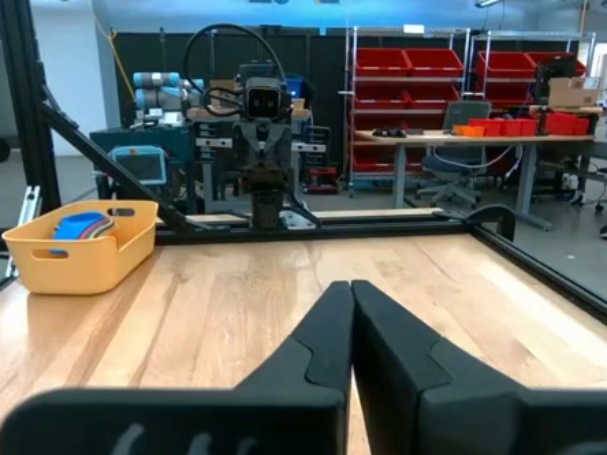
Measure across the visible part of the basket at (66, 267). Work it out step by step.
True size ≈ 18.5 cm
Opposite edges: (8, 247), (152, 247)
Size in pixels = 152 - 8 = 144 px
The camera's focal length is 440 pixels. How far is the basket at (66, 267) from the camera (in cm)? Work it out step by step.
Depth = focal length * true size / size in pixels = 440 * 18.5 / 144 = 56.5 cm
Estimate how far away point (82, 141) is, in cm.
68.4
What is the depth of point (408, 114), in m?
4.017
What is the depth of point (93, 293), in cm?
56.0
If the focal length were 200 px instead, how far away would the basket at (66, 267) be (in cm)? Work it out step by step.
Depth = focal length * true size / size in pixels = 200 * 18.5 / 144 = 25.7 cm
